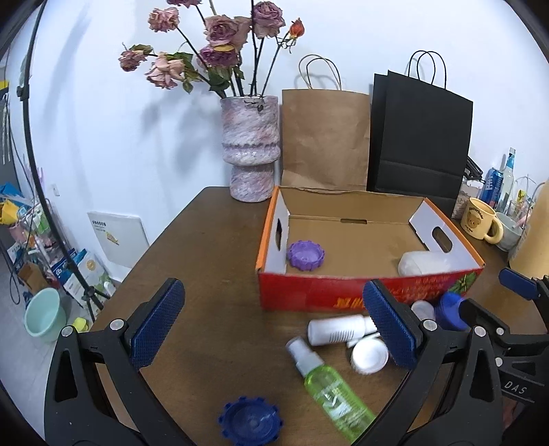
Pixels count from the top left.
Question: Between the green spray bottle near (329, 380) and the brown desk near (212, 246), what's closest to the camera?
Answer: The green spray bottle

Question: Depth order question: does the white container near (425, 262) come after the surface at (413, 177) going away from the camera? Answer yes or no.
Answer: No

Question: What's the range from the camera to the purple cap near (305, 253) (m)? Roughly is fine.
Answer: Approx. 0.30 m

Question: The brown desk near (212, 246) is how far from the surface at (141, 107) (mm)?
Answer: Approx. 514 mm

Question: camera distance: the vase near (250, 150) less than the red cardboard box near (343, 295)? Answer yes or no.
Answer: No

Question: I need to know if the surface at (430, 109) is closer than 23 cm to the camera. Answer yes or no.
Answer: No

